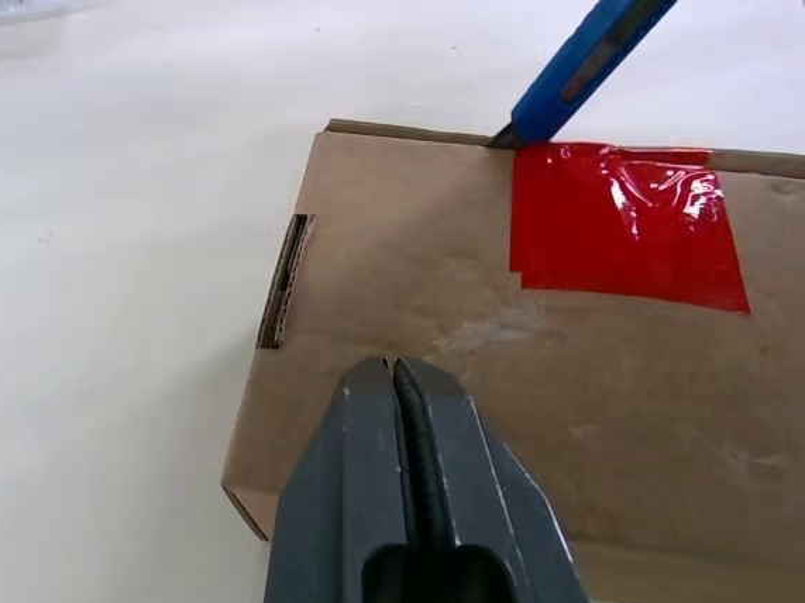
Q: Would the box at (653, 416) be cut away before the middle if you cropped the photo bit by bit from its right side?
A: yes
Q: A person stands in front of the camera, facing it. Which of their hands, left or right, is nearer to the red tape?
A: left
